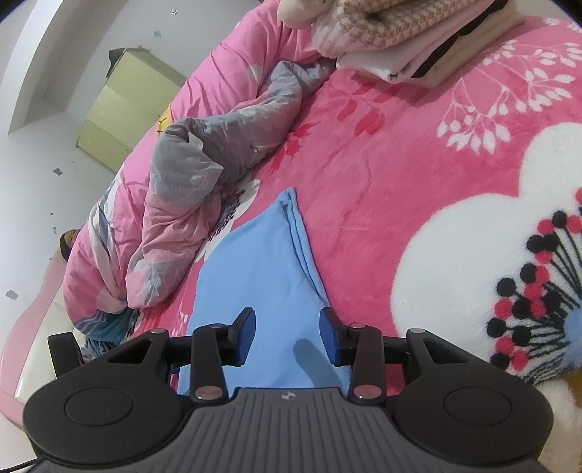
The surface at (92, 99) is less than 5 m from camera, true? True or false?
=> true
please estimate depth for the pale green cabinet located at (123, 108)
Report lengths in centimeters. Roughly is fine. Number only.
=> 177
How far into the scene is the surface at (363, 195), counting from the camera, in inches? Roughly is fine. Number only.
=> 9
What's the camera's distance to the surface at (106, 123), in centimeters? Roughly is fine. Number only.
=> 182
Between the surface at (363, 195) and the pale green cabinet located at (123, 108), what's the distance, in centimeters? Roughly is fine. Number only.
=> 244
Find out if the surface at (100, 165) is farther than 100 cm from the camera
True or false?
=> true
